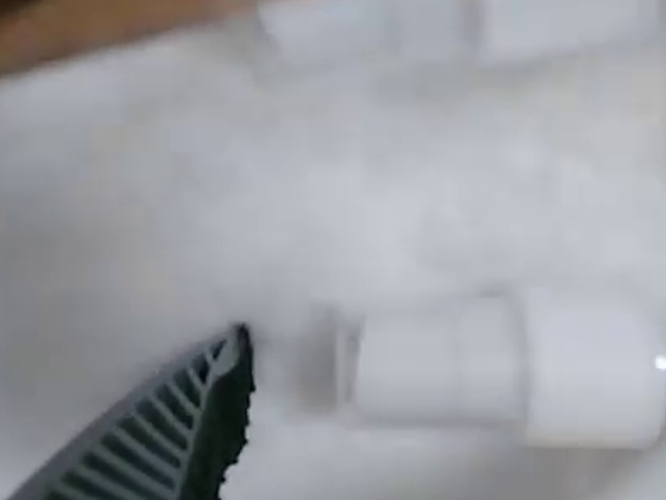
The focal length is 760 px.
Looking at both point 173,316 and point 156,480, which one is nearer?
point 156,480

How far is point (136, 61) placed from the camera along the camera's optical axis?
0.350 ft

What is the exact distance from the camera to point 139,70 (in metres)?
0.11

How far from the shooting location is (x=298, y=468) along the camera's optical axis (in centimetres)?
13.8

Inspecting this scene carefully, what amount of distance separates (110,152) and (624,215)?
7.8 cm

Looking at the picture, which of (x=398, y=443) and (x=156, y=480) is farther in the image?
(x=398, y=443)

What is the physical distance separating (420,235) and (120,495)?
57mm

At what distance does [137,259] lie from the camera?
0.12 meters

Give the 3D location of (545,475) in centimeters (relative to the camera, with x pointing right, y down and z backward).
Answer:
(3.8, 4.0, -13.8)

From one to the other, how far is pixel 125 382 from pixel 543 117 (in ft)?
0.26

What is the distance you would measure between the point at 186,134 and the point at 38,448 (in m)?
0.07

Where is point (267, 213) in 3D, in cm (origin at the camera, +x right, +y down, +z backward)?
(-1.0, -0.6, -11.7)

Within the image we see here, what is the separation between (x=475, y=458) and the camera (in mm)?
137

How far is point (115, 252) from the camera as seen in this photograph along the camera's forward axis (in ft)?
0.39

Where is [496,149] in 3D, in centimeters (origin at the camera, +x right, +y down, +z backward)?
(2.4, -1.5, -11.3)

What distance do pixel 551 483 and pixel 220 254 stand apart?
0.07 meters

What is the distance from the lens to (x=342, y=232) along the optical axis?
11.8 cm

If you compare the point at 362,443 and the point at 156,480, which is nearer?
the point at 156,480

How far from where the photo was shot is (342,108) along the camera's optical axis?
110mm

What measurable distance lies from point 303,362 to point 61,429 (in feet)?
0.15

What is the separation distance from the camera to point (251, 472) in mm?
138
